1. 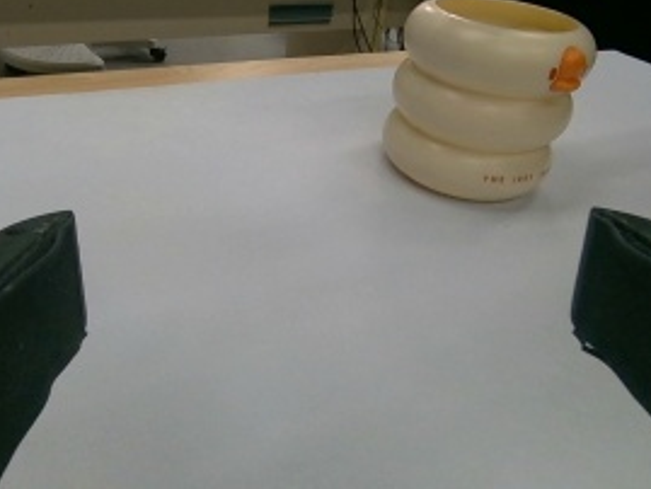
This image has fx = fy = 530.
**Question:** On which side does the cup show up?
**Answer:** right

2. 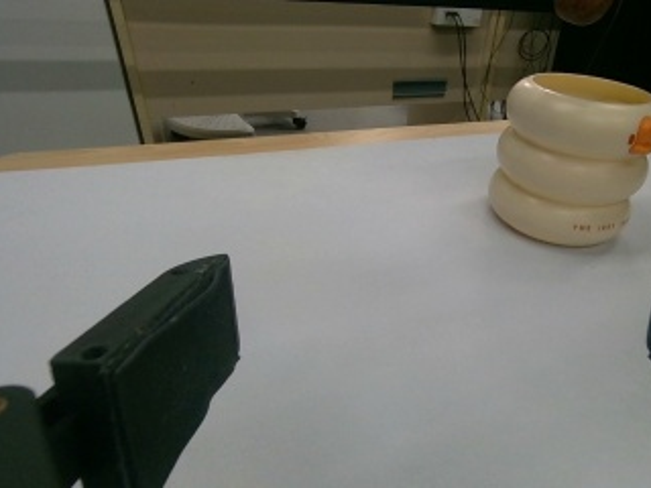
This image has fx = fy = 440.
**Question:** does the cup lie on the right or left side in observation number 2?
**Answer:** right

